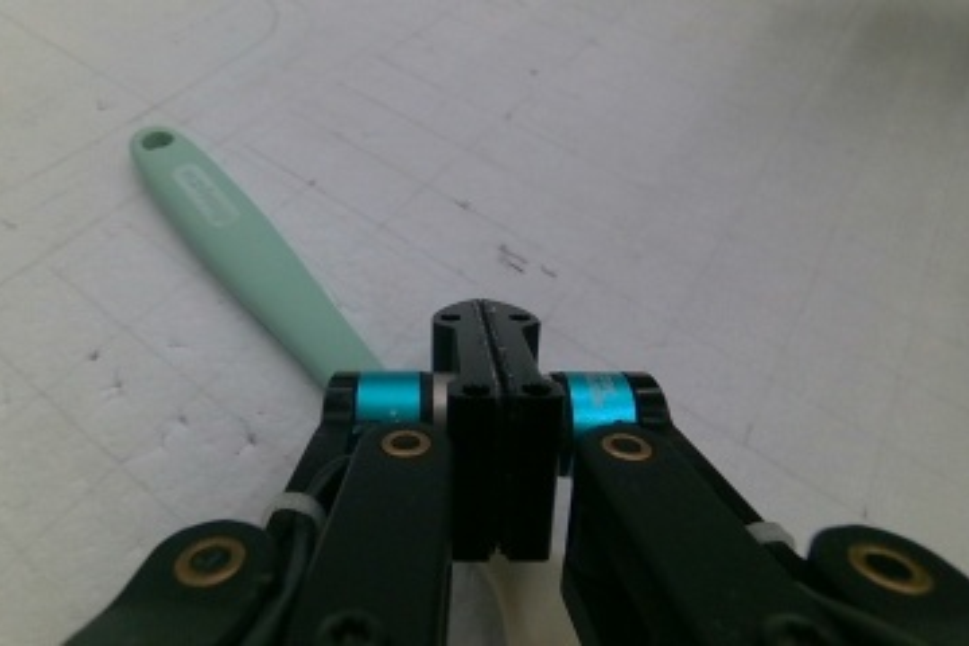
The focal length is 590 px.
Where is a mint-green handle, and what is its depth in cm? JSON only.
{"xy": [227, 230], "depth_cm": 13.7}
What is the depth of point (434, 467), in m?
0.064
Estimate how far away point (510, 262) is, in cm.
14.5
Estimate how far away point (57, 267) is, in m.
0.135
